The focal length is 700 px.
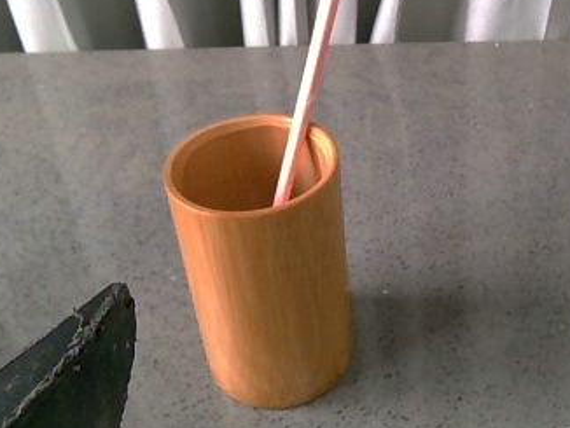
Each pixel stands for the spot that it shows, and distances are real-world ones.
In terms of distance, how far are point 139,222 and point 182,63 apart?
0.244 m

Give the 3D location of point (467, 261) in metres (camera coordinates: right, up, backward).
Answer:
(0.118, -0.030, -0.443)

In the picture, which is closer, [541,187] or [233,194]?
[233,194]

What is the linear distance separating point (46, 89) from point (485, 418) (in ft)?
1.664

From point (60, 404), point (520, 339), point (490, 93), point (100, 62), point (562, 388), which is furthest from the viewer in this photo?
point (100, 62)

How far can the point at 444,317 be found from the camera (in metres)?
0.409

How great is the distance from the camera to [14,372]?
8.3cm

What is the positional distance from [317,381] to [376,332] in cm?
5.4

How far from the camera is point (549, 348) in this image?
1.254 feet

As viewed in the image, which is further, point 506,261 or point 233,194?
point 506,261

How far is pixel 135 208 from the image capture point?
52.0 cm

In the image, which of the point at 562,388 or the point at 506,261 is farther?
the point at 506,261

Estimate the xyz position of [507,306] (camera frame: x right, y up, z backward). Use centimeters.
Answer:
(13.3, -5.5, -40.9)

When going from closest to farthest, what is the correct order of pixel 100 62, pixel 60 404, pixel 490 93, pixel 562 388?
pixel 60 404 → pixel 562 388 → pixel 490 93 → pixel 100 62

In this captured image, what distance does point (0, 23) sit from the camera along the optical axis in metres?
0.763

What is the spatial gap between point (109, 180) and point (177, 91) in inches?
5.43

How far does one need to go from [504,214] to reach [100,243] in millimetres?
278

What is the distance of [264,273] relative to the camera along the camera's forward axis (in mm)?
313

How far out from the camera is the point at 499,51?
2.175 ft

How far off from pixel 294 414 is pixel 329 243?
0.331 ft

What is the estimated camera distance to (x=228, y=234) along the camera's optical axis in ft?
0.984

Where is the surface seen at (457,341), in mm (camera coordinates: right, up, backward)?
(98, -72, -394)

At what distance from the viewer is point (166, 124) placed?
0.606m
